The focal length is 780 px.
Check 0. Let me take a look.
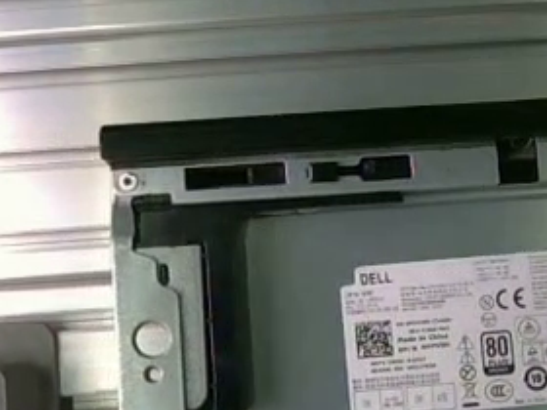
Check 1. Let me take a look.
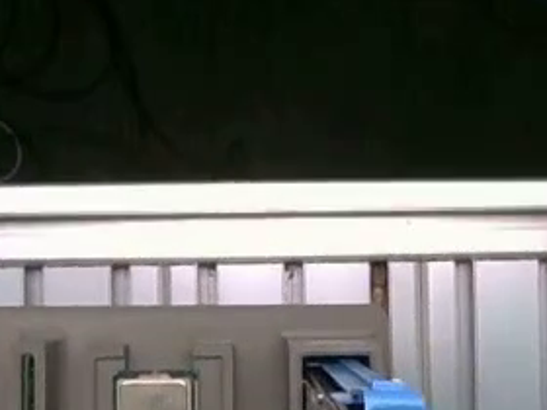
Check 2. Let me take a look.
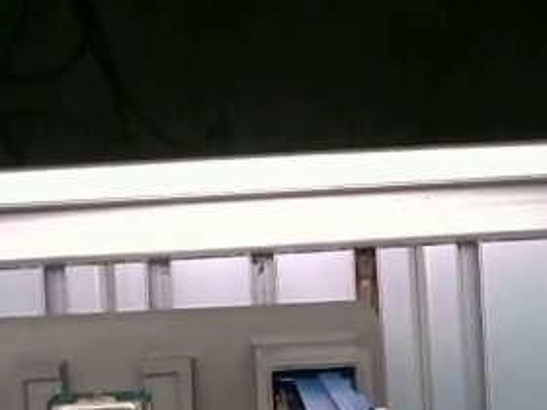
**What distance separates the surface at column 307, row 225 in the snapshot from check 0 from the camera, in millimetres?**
About 215mm.

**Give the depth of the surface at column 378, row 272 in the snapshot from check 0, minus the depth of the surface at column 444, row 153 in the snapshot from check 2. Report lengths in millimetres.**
-86mm.

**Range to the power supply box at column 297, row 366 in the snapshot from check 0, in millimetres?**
About 211mm.

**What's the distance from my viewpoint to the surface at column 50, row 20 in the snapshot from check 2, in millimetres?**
About 1144mm.

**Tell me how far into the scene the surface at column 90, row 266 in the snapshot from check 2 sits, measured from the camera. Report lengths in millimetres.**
About 296mm.

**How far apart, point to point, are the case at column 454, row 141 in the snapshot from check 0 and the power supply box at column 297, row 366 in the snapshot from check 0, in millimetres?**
About 74mm.

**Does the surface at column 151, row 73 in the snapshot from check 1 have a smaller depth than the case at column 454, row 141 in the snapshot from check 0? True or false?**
False.

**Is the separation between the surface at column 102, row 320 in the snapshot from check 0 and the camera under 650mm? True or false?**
True.

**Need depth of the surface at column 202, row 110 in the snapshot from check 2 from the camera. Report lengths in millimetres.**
About 1132mm.

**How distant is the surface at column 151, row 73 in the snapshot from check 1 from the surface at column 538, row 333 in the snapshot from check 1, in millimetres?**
About 942mm.

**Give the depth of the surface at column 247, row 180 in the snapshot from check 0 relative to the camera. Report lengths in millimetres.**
About 208mm.

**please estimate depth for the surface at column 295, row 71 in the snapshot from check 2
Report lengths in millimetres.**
About 1135mm.

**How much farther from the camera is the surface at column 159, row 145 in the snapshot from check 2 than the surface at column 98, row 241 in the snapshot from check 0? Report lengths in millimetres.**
754mm.

